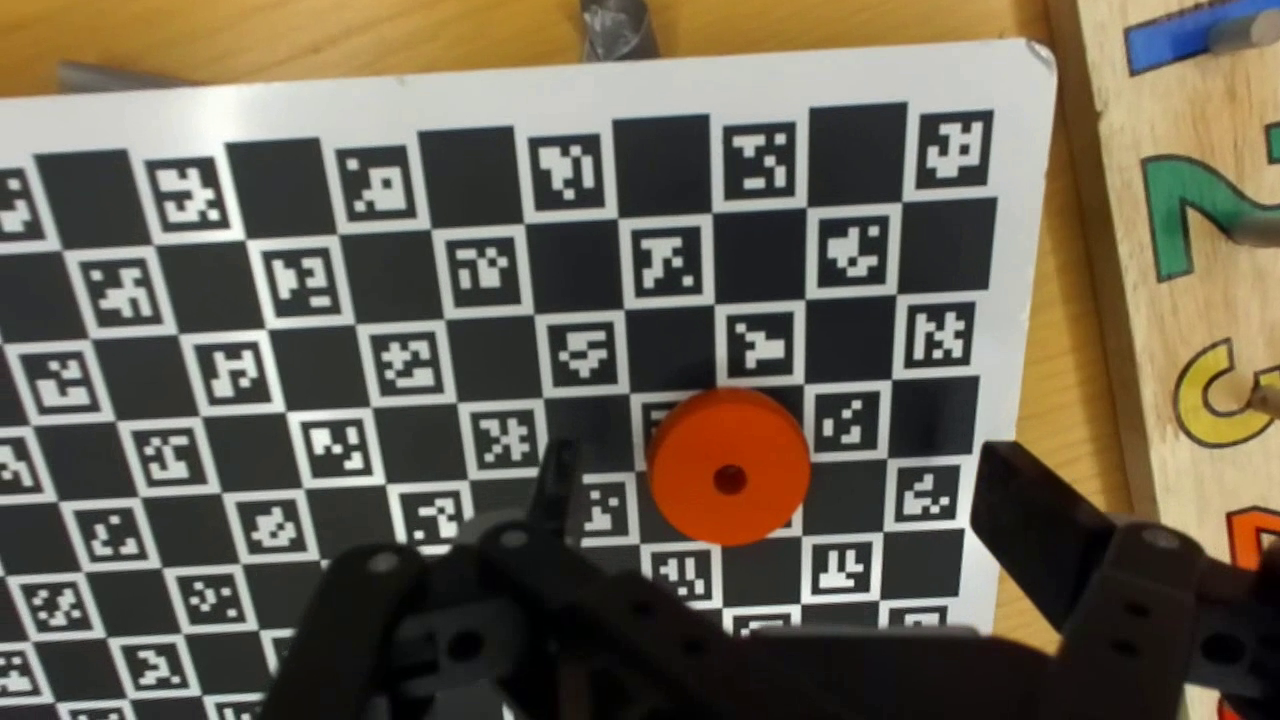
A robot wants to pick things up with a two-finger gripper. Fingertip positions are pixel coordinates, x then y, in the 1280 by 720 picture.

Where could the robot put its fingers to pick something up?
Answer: [[604, 486], [851, 431]]

